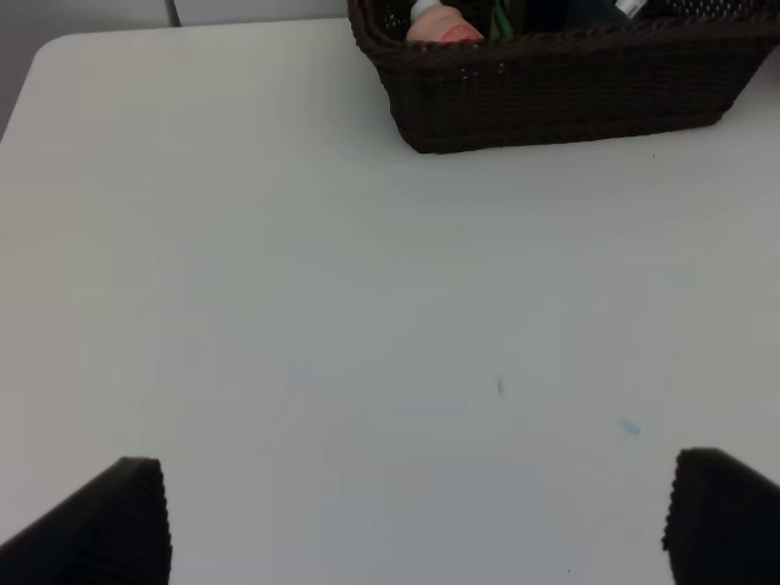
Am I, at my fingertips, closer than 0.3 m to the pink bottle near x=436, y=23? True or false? false
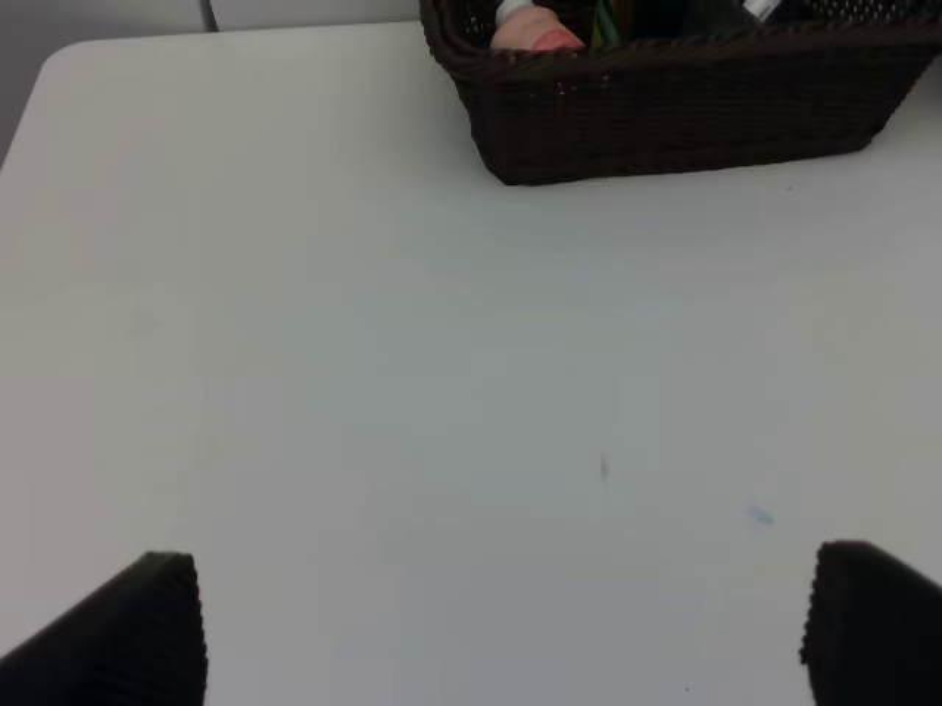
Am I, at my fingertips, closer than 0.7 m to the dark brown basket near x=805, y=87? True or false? true
